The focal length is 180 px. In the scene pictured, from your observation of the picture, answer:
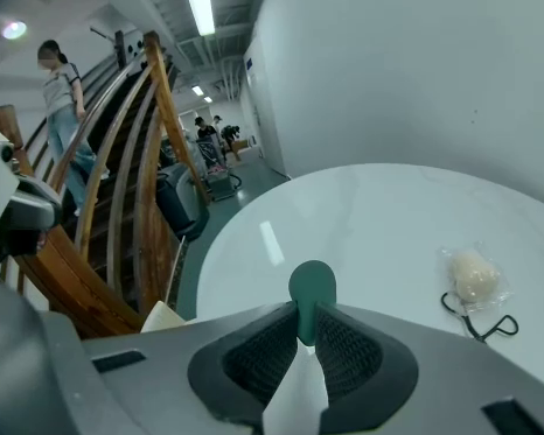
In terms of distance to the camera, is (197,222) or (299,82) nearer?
(299,82)

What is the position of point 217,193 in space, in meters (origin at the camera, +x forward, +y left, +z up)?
(2.495, 0.769, 0.342)

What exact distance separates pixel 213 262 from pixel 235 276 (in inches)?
2.13

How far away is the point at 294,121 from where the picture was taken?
1.488 m

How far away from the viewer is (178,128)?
199.1cm

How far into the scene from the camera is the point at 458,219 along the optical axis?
0.567ft

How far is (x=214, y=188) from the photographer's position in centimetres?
244.6

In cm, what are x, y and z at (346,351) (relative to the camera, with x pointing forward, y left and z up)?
(7.2, -3.5, -7.0)

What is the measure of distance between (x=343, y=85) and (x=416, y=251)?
2.829ft

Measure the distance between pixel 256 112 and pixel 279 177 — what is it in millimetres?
1315

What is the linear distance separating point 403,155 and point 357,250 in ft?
1.757

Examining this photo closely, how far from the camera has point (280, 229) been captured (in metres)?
0.285

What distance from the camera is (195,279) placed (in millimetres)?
1359

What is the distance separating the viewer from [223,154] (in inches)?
142.67

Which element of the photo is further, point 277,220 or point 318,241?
point 277,220

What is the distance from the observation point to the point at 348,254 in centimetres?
20.0

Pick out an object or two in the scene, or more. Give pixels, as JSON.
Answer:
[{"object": "thin black looped cord", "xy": [489, 331]}, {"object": "clear wrapper", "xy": [474, 272]}]

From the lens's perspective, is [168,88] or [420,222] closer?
[420,222]
